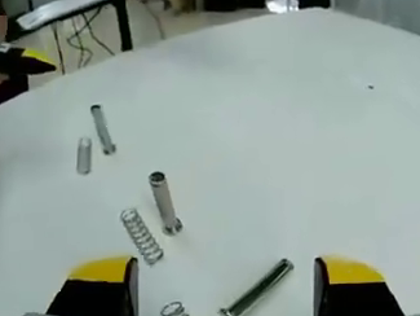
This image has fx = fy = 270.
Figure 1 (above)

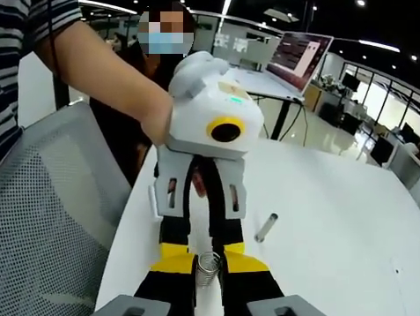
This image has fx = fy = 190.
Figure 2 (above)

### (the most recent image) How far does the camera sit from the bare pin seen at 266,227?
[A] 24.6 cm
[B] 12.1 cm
[A]

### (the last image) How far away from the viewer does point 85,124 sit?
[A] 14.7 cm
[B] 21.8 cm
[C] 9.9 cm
[B]

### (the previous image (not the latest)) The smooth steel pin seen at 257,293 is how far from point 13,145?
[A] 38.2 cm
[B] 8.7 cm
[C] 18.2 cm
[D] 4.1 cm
[A]

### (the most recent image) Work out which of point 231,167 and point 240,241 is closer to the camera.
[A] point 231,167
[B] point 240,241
[B]

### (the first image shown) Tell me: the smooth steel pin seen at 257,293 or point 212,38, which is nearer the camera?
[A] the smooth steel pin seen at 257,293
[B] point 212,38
[A]

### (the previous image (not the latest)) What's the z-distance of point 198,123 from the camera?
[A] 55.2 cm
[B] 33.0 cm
[B]

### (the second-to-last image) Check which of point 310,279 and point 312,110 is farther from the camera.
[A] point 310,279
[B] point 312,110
[B]

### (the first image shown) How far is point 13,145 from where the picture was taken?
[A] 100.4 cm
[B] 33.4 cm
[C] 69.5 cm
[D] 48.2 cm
[B]

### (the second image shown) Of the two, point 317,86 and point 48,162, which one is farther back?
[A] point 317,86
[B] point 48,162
[A]

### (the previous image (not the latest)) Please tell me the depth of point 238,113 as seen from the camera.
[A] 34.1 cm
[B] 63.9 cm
[A]

